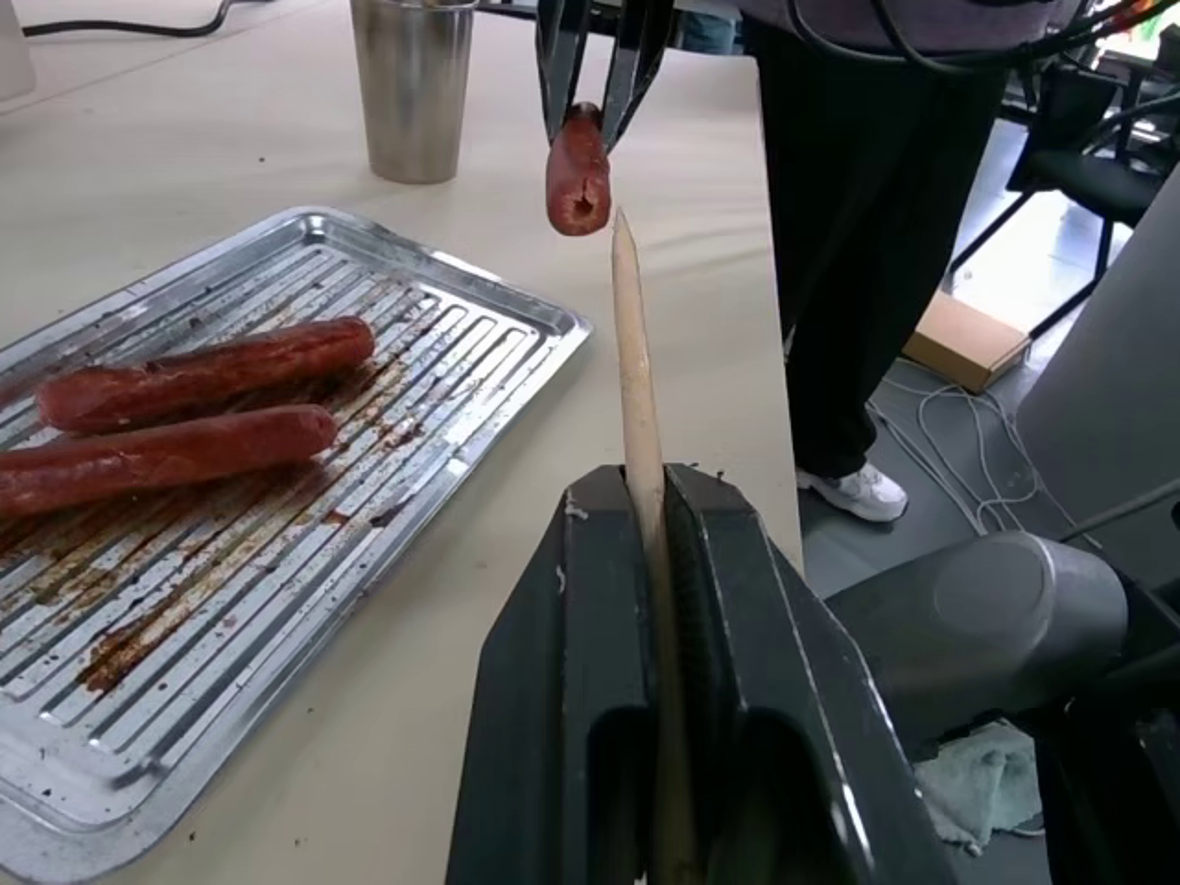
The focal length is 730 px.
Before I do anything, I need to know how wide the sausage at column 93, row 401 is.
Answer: 0.6 inches
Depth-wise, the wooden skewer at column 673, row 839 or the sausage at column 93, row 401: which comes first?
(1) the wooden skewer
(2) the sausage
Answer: 1
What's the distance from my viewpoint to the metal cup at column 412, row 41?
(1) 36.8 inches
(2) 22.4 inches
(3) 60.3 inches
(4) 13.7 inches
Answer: 4
